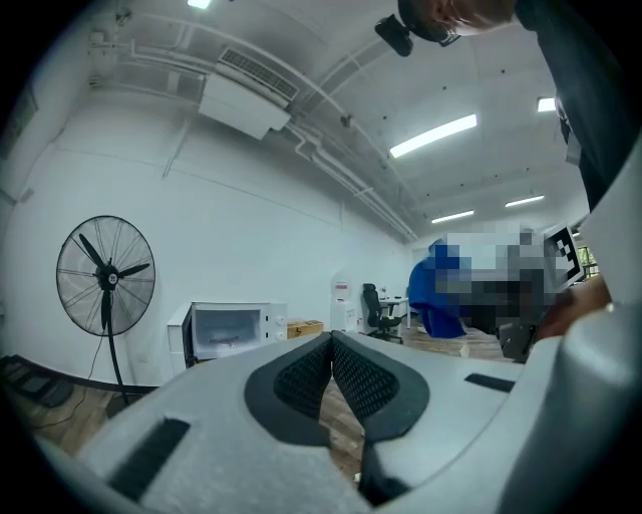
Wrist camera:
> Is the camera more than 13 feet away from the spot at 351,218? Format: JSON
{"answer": false}
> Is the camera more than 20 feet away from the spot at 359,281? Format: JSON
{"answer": false}
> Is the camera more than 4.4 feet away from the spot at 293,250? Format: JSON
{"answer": true}
